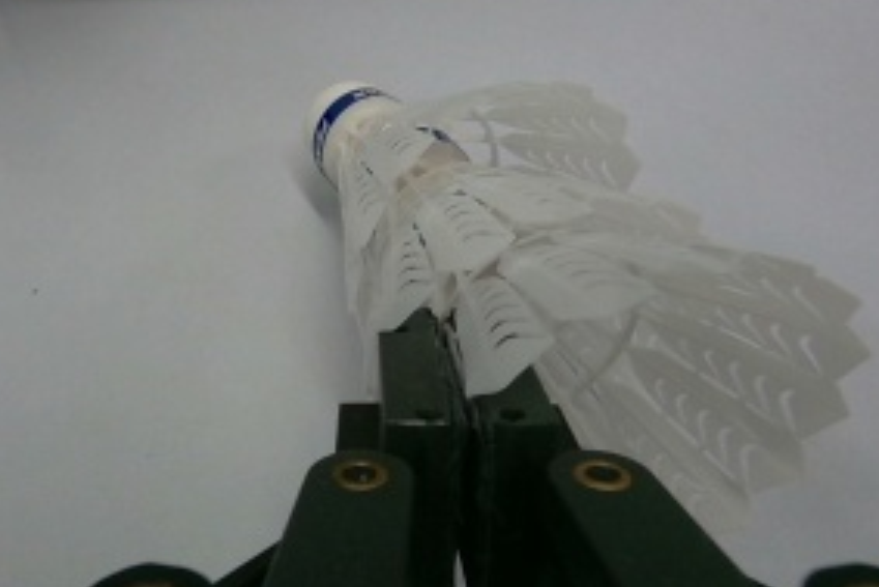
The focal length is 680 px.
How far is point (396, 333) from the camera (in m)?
0.097
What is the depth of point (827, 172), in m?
0.178
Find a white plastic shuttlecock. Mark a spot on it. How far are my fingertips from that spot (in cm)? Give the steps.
Where the fingertips would meet: pixel (437, 364), depth ≈ 11.2 cm
White plastic shuttlecock: pixel (687, 346), depth ≈ 10.5 cm
Forward = object depth − fingertip depth = 10.5 − 11.2 = -0.7 cm
Right of the fingertips ≈ 3.8 cm
Down from the fingertips ≈ -0.3 cm
Straight-line distance = √(forward² + right² + down²) = √((-0.7)² + 3.8² + (-0.3)²) = 3.9 cm
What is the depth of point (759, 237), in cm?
16.4
